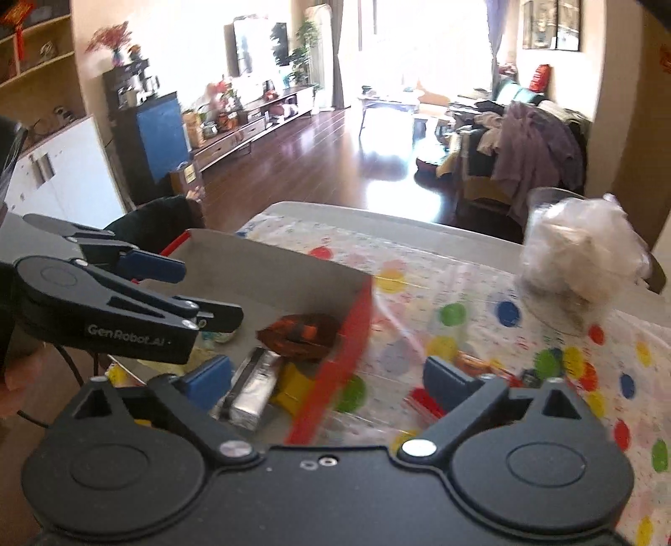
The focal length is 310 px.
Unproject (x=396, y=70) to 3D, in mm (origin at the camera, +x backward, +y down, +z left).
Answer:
(-3562, -3021, -955)

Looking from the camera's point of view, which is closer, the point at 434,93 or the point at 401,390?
the point at 401,390

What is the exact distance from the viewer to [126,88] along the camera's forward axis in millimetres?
1528

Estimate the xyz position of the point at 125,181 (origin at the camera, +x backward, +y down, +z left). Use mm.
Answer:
(-1967, -819, 1593)

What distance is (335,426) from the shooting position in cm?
31.4

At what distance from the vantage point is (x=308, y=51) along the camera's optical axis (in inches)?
135.16

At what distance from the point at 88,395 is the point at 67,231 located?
150 millimetres

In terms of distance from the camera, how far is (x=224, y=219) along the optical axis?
210.8 cm

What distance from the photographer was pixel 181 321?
0.118m

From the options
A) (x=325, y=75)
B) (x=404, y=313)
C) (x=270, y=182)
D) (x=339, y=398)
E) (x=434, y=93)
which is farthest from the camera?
(x=325, y=75)

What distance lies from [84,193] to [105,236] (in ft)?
5.993

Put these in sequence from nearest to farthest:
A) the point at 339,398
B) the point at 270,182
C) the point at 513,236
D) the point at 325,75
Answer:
the point at 339,398 → the point at 513,236 → the point at 270,182 → the point at 325,75

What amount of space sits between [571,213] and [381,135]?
3.492 metres

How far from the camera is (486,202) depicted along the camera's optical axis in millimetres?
1782

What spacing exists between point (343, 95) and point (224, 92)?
220.2cm

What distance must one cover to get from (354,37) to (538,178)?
3.830 meters

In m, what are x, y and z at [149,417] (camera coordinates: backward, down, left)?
(-0.074, 0.038, 0.052)

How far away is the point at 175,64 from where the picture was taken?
1934mm

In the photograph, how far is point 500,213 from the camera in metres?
1.789

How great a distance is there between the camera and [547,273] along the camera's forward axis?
0.389m

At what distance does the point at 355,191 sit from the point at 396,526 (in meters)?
2.424

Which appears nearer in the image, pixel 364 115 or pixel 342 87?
pixel 364 115

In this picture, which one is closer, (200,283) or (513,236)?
(200,283)
